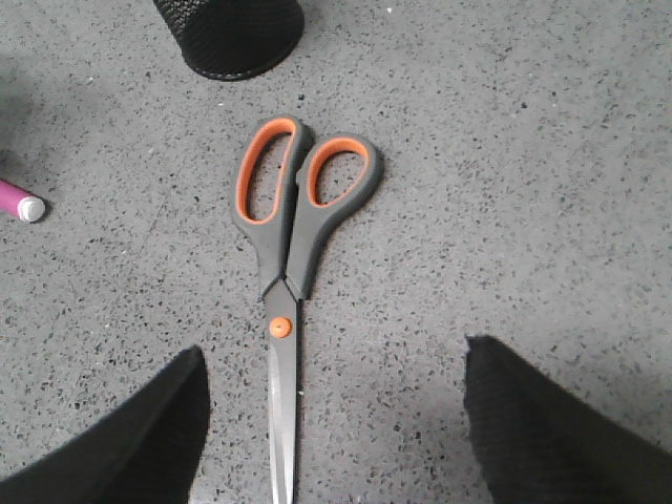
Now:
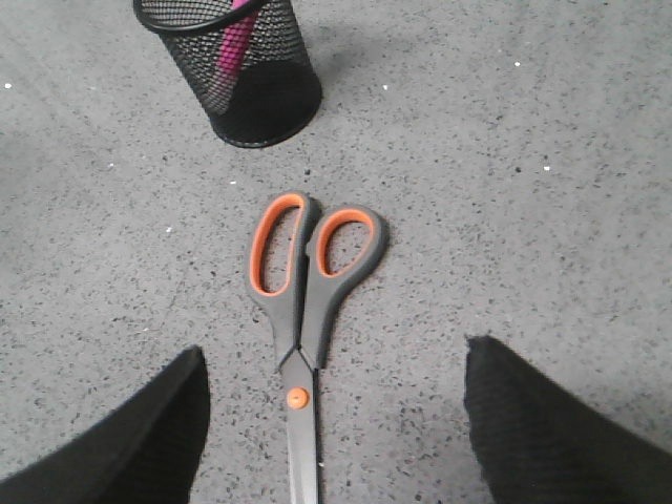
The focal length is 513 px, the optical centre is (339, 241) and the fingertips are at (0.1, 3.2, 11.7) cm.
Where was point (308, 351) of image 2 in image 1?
[293, 281]
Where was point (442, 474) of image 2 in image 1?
[423, 406]
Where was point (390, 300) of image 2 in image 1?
[381, 235]
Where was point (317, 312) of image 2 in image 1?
[305, 243]
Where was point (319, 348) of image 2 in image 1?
[305, 279]
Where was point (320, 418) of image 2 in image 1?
[302, 348]
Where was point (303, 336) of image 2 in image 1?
[289, 266]
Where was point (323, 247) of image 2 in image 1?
[314, 177]
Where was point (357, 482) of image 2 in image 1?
[336, 411]
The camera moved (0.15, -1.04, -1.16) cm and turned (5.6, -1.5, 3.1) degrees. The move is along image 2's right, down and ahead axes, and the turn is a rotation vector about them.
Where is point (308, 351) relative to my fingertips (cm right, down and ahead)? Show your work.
Match in image 1: (293, 281)
Lens distortion: small
Corrected for the turn = (293, 281) rotated by (-5.6, 1.5, -3.1) degrees = (310, 334)
Disparity in y = 334 − 351 = -17 px
Pixels from centre = 334 − 241 = 93 px
Depth = (focal length × move down − pixels from centre × move ahead) / disparity = (513 × (-1.04) − 93 × (-1.16)) / (-17) = (-533.52 − (-107.88)) / (-17) = -425.64 / (-17) = 25.0 cm
Right of the camera = (x − centre x) × depth / focal length = (308 − 339) × 25.0 / 513 = -1.5 cm
Down from the camera = (y − centre y) × depth / focal length = (351 − 241) × 25.0 / 513 = 5.4 cm
Offset = (right, down, depth) − fingertips = (-1.5, 5.4, 25.0) − (0.1, 3.2, 11.7) = (-1.6, 2.2, 13.3) cm
Would closing now pinch that exact spot? no
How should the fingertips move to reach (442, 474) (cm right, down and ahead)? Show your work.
Match in image 1: (423, 406)
Lens distortion: small, but the shift is too small to rely on once the turn is undone
Depth by eye ≈ 22.0 cm
Right of the camera = (x − centre x) × depth / focal length = (442 − 339) × 22.0 / 513 = 4.4 cm
Down from the camera = (y − centre y) × depth / focal length = (474 − 241) × 22.0 / 513 = 10.0 cm
Offset = (right, down, depth) − fingertips = (4.4, 10.0, 22.0) − (0.1, 3.2, 11.7) = (4.3, 6.8, 10.3) cm
Would closing now pinch that exact spot? no
